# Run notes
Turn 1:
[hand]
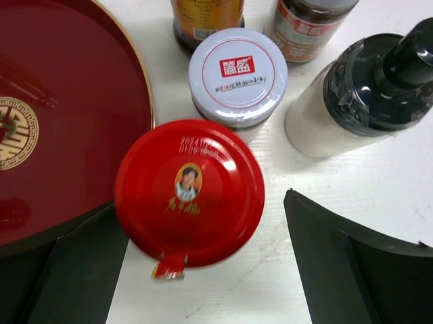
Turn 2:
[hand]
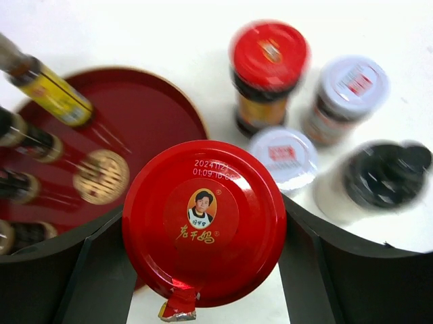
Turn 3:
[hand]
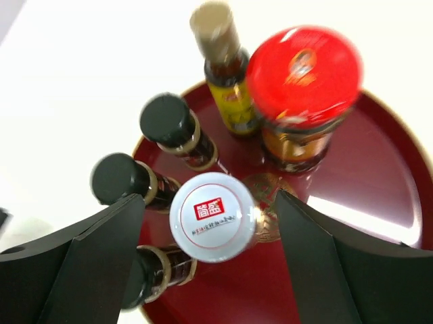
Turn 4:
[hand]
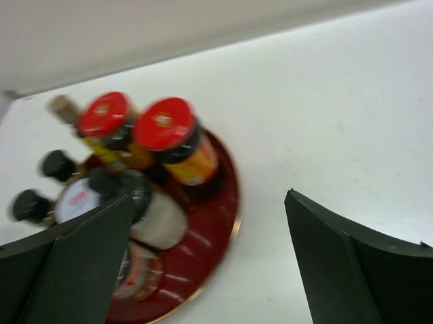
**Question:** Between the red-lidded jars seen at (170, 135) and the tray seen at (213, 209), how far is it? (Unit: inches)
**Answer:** 5.5 inches.

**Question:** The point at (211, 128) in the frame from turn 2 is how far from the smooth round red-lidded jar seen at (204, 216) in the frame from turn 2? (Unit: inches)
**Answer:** 10.2 inches.

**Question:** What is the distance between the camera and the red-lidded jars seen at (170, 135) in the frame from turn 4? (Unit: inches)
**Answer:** 10.0 inches.

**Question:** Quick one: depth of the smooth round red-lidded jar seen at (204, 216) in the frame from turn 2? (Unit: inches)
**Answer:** 4.1 inches.

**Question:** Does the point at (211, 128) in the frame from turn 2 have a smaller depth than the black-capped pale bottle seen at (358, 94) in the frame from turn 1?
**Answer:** No.

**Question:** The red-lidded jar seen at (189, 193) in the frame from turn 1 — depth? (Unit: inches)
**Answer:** 4.4 inches.

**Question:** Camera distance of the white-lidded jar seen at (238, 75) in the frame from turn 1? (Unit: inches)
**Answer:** 6.4 inches.

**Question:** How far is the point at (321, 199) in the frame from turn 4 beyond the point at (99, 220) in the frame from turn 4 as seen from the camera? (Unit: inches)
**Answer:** 8.5 inches.

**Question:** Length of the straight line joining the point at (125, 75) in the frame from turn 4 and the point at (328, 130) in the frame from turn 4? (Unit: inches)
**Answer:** 18.2 inches.

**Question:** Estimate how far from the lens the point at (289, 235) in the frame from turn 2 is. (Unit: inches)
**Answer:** 4.3 inches.

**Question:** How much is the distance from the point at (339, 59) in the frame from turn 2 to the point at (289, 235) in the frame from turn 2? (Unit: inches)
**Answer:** 8.6 inches.

